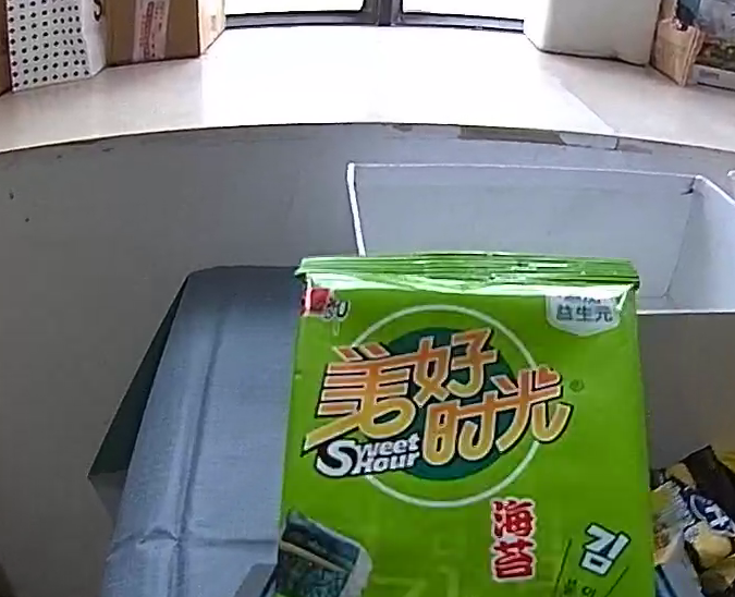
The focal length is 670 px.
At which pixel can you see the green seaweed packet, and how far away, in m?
(467, 585), 0.101 m

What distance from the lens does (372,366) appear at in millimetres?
126

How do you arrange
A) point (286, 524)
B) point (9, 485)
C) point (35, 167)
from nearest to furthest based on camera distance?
point (286, 524), point (35, 167), point (9, 485)

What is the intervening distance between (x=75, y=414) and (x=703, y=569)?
24.63 inches

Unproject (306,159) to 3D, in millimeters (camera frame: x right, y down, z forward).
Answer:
(-52, -116, 550)

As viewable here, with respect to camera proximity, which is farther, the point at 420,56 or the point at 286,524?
the point at 420,56

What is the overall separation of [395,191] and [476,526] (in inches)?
15.68

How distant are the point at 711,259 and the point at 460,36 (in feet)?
1.95

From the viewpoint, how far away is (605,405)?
0.378 ft

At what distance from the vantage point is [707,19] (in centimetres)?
75.9

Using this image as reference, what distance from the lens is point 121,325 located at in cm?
62.0

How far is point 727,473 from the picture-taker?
1.158 ft

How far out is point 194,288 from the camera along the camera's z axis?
0.57m

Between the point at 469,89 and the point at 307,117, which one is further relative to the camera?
the point at 469,89

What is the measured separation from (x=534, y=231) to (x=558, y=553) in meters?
0.43

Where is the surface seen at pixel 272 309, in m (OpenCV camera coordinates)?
(-0.076, 0.008, 0.535)

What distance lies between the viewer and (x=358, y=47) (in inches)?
32.56

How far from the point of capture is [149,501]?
36.3cm
